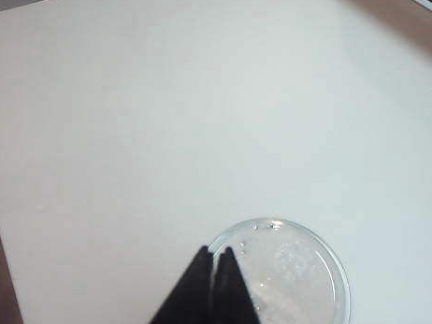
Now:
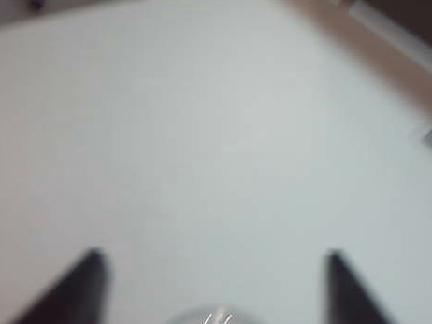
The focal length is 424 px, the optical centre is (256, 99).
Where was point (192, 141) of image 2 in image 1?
[212, 106]
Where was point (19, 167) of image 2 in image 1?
[52, 132]
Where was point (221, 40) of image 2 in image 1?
[238, 10]
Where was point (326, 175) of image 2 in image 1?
[343, 135]
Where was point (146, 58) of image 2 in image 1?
[166, 29]
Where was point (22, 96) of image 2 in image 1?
[51, 68]
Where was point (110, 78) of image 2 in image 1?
[133, 49]
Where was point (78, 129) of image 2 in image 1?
[104, 97]
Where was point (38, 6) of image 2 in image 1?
out of view
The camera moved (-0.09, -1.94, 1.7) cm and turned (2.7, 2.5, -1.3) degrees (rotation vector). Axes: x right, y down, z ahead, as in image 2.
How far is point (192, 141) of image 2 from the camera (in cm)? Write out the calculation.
Same point in image 1: (212, 106)
Lens distortion: small
With the camera's turn undone = (212, 106) rotated by (-2.7, -2.5, 1.3) degrees = (193, 125)
Parallax in y = 125 - 141 = -16 px
Pixels from centre = 125 - 99 = 26 px
Depth = (focal length * move down - pixels from centre * move ahead) / parallax = (424 * (-1.94) - 26 * 1.7) / (-16) = (-822.56 - 44.2) / (-16) = -866.76 / (-16) = 54.2 cm
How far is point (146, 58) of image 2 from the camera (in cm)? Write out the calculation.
Same point in image 1: (166, 29)
Lens distortion: small
With the camera's turn undone = (166, 29) rotated by (-2.7, -2.5, 1.3) degrees = (149, 47)
Parallax in y = 47 - 58 = -11 px
Pixels from centre = 47 - 99 = -52 px
Depth = (focal length * move down - pixels from centre * move ahead) / parallax = (424 * (-1.94) - (-52) * 1.7) / (-11) = (-822.56 - (-88.4)) / (-11) = -734.16 / (-11) = 66.7 cm
